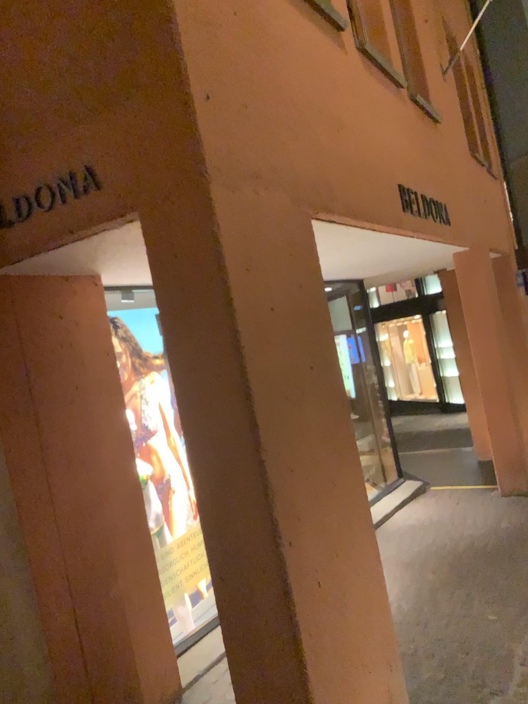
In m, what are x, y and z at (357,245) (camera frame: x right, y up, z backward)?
(0.66, 0.69, -4.08)

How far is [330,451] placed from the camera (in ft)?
7.13

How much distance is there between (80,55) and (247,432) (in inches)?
53.3

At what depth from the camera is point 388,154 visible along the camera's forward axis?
11.9ft

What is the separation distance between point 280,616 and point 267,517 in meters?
0.31

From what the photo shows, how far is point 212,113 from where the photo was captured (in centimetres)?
187

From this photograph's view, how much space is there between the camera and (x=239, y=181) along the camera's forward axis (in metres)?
1.96

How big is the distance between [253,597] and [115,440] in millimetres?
1313

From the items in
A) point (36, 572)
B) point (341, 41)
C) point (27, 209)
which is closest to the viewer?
point (27, 209)

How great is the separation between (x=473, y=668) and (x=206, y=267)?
7.89 feet

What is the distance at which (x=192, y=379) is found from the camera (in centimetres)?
187

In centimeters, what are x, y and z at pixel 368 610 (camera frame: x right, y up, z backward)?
(40, -101, -224)

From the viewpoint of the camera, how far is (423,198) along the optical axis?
13.9ft

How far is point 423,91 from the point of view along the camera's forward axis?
4848mm

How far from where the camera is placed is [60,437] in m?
2.62

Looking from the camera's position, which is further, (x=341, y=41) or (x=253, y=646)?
(x=341, y=41)

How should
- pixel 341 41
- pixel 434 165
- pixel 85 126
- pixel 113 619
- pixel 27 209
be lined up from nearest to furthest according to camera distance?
1. pixel 85 126
2. pixel 27 209
3. pixel 113 619
4. pixel 341 41
5. pixel 434 165

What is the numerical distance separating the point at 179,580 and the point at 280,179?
2794 mm

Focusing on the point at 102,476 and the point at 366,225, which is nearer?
the point at 102,476

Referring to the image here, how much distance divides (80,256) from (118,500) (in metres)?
1.18

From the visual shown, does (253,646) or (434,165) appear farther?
(434,165)

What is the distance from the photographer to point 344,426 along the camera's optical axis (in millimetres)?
2297

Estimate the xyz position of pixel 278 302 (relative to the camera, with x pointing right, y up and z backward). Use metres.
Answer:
(0.05, 0.14, -2.04)
